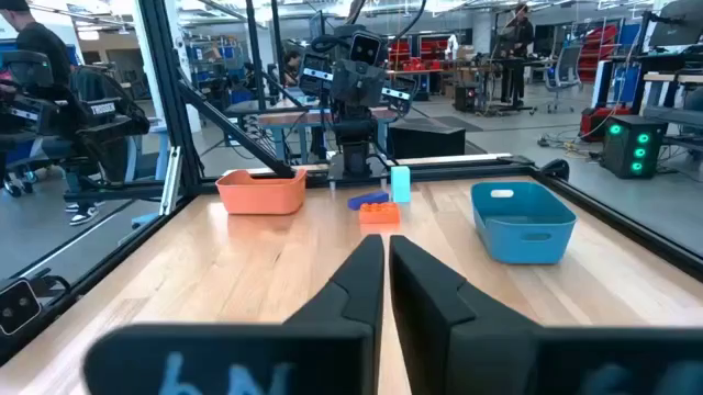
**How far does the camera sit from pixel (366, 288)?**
2.8 inches

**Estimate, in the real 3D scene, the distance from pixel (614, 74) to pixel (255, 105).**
171.0 inches

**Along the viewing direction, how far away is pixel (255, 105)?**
83.4 inches

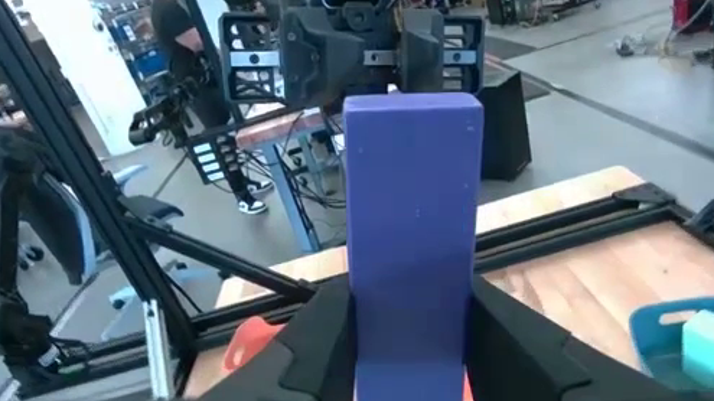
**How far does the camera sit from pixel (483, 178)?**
104.1 inches

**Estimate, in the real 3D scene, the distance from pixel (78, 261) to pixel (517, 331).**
84.2 inches

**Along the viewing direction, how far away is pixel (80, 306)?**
104.5 inches

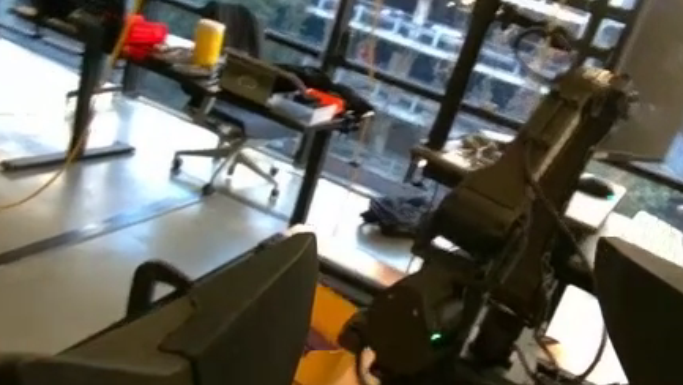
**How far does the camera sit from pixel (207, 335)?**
2.7 inches

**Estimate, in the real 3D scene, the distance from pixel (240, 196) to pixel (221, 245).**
27.3 inches

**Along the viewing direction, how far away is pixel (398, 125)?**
139.7 inches

